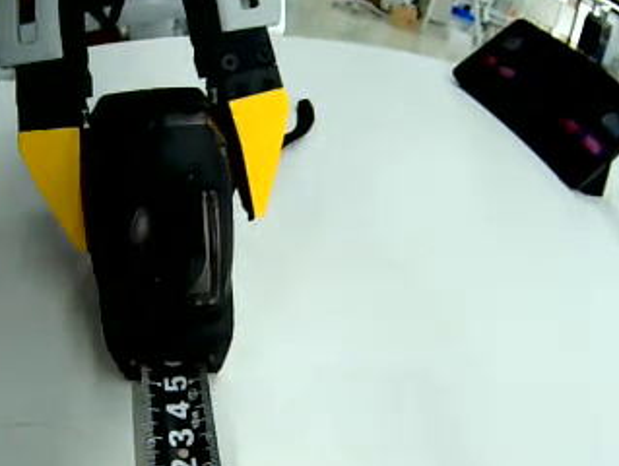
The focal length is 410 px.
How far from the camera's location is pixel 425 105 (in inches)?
15.46

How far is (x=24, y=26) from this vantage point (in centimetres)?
10.0

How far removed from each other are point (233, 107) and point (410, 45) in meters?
3.248

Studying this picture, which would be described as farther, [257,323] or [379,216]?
[379,216]

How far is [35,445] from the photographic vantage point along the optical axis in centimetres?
10.7

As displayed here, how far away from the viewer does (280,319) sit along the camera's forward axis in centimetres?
17.4

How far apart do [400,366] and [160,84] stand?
304 millimetres

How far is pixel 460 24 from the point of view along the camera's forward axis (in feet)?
11.784

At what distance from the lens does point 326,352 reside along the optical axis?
6.57 inches

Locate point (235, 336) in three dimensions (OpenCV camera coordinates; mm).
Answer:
(-30, 42, 162)

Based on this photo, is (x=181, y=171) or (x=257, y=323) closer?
(x=181, y=171)

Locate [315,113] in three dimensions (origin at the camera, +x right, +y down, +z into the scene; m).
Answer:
(0.008, -0.095, 0.323)

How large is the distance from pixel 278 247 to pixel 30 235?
0.132m

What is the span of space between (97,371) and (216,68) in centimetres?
12.2

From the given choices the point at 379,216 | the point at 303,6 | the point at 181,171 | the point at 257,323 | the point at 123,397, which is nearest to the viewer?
the point at 181,171

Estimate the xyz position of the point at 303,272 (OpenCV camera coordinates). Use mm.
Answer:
(-3, 19, 196)

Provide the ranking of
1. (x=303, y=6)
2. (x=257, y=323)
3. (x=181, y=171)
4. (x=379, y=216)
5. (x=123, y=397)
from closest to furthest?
(x=181, y=171), (x=123, y=397), (x=257, y=323), (x=379, y=216), (x=303, y=6)

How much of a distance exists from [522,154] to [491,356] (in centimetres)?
26.5

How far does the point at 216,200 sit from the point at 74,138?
0.055m

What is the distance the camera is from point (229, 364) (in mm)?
153

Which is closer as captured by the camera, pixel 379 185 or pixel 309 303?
pixel 309 303

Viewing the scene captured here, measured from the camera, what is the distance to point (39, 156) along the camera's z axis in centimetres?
11.4

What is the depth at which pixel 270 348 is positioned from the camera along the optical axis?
16.2 cm
